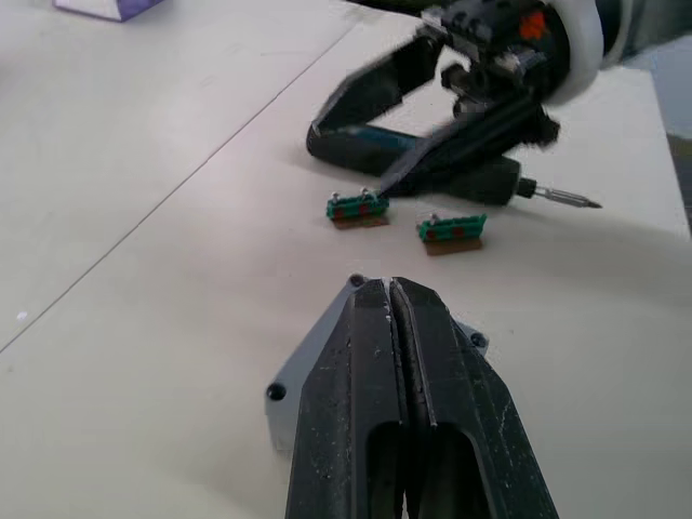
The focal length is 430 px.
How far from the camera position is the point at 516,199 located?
0.34m

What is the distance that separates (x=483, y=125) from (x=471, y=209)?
0.16 meters

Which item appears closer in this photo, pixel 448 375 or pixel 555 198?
pixel 448 375

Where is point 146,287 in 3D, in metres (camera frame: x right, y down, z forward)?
(-0.122, 0.017, 0.258)

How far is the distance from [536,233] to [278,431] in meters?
0.24

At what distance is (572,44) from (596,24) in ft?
0.04

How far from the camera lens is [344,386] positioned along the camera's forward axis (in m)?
0.06

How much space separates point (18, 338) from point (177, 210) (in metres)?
0.12

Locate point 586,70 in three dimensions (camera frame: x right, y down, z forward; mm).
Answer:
(108, -84, 188)

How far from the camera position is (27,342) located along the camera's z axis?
8.92 inches

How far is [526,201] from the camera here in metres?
0.34

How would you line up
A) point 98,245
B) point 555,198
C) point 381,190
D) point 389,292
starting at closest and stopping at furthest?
1. point 389,292
2. point 381,190
3. point 98,245
4. point 555,198

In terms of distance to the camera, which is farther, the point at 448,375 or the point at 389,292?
the point at 389,292

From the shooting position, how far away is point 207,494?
181 mm

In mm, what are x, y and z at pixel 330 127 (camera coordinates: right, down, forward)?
(-8, -67, 218)

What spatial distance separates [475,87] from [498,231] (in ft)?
0.45

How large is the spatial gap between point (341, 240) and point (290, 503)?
248mm

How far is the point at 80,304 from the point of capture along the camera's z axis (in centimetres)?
24.5

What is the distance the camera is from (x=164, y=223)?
0.30m

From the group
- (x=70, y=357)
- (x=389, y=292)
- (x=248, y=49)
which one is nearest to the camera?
(x=389, y=292)

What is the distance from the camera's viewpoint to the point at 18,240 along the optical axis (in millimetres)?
275

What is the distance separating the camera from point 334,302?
19.5cm

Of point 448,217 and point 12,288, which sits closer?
point 12,288
